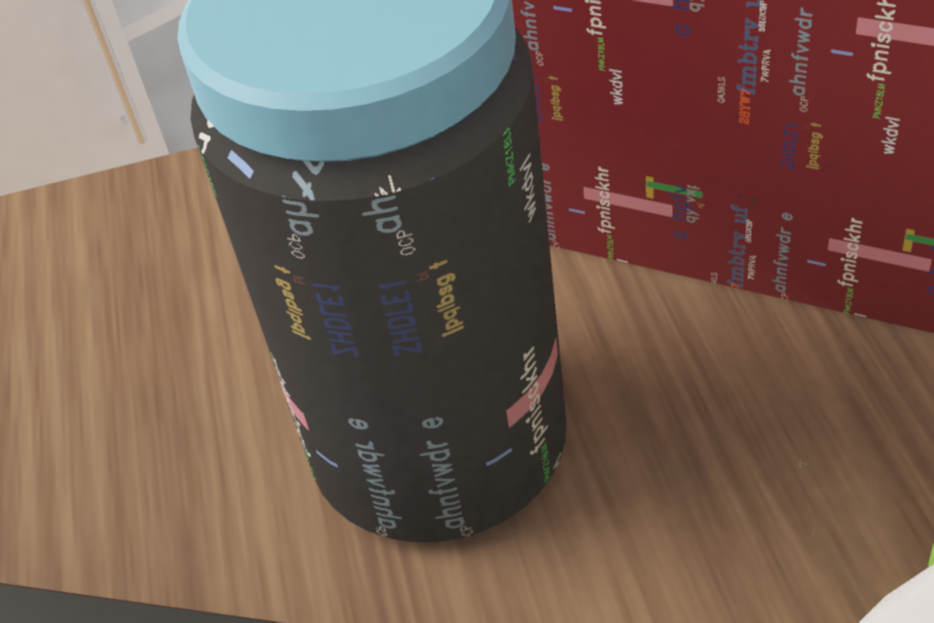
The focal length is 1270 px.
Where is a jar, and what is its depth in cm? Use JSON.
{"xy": [390, 245], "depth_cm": 23.3}
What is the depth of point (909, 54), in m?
0.280
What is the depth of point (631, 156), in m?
0.337
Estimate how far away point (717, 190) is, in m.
0.333
